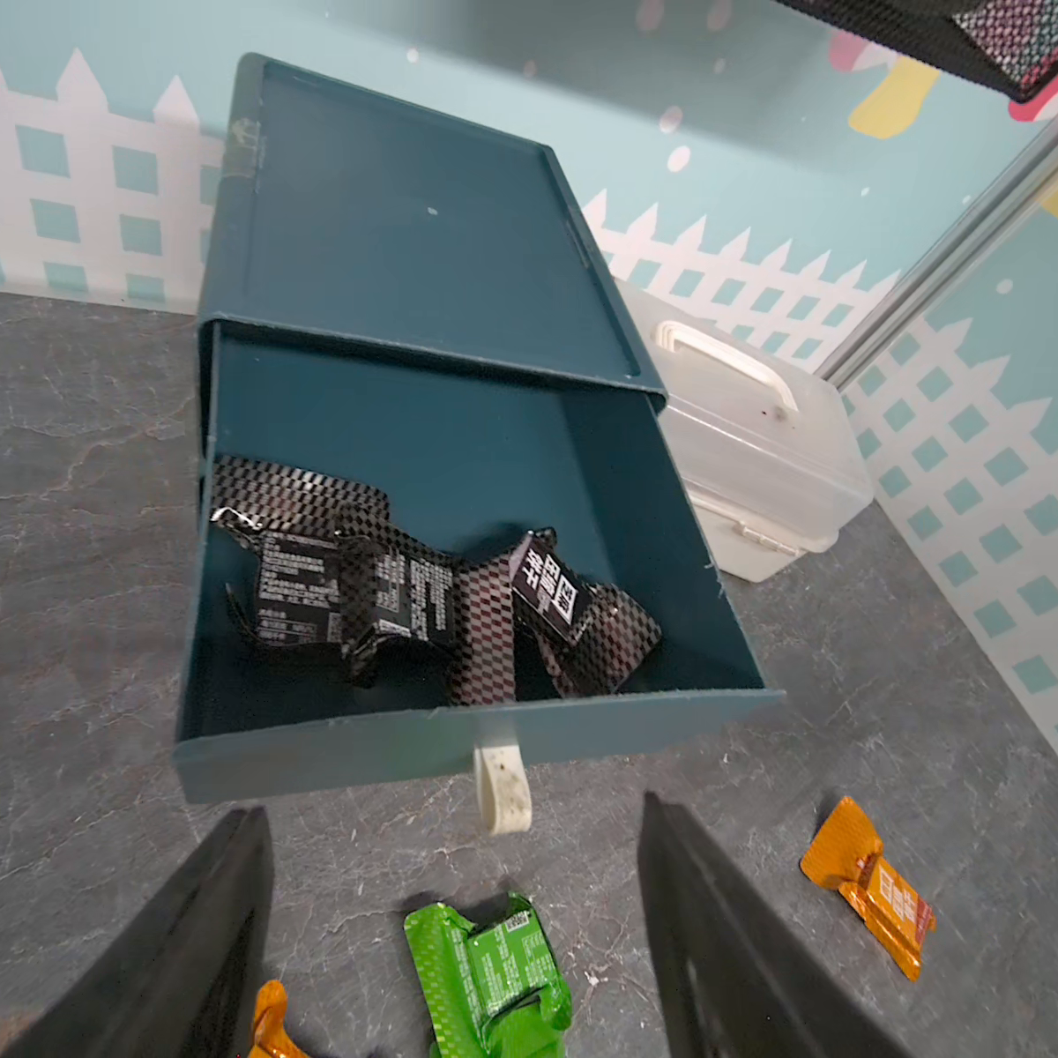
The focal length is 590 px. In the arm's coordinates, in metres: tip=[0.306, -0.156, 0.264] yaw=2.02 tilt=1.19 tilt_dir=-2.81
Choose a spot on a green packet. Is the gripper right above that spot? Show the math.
Green packet: at (483, 972)
Going straight down, the gripper lands at: (287, 982)
Error right in the picture ≈ 0.093 m
Error up in the picture ≈ 0.004 m
Picture right, in the arm's axes = (cos(yaw), sin(yaw)) = (cos(2.02), sin(2.02)) = (-0.434, 0.901)
Picture up, in the arm's axes = (-sin(yaw), cos(yaw)) = (-0.901, -0.434)
Move = error right * picture right + error up * picture up = 0.093 * (-0.434, 0.901) + 0.004 * (-0.901, -0.434) = (-0.044, 0.082) m
Goal = tip + move = (0.306, -0.156) + (-0.044, 0.082) = (0.262, -0.074) m
Length of the move = sqrt((-0.044)^2 + 0.082^2) = 0.093 m
Lined up (within 0.02 m)? 0.093 >= 0.02, so no
